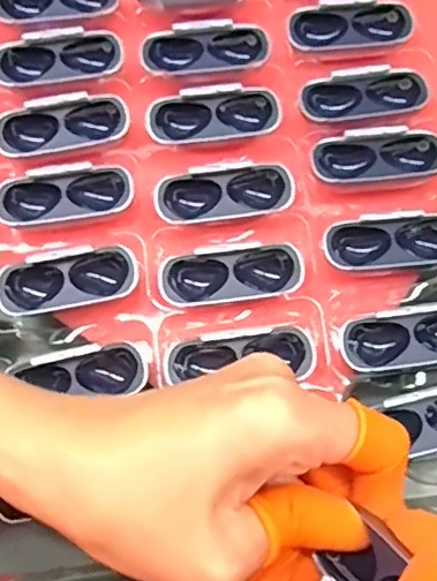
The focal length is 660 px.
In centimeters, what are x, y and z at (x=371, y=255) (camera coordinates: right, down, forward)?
(6.7, -1.5, 28.7)

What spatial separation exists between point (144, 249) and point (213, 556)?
0.473 feet

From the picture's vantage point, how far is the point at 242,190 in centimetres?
30.0

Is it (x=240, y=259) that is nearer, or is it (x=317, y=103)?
(x=240, y=259)

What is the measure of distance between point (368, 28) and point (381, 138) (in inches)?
2.60

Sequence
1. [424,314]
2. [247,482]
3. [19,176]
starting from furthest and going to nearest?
[19,176] > [424,314] > [247,482]

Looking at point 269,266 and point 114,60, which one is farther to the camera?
point 114,60

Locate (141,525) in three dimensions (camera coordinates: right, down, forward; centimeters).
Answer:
(-2.1, 6.4, 17.6)

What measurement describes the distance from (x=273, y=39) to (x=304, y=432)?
21.6cm

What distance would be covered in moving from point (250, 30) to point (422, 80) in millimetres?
85

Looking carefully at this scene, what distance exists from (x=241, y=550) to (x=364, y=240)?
156 mm

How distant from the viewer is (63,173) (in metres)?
0.297

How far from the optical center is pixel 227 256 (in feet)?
0.930

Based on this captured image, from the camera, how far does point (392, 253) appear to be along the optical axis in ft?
0.935

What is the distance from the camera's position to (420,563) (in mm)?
157

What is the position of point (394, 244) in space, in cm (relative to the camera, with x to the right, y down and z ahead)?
(7.7, -2.0, 28.5)

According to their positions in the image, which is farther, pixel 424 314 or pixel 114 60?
pixel 114 60

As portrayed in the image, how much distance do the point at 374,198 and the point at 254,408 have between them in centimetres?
15.9

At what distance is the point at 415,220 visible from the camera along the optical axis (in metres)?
0.284

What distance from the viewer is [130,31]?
32.6cm

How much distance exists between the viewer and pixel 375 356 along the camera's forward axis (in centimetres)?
27.1

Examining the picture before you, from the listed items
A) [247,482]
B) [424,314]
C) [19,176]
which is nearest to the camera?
[247,482]

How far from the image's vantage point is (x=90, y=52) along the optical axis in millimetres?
328
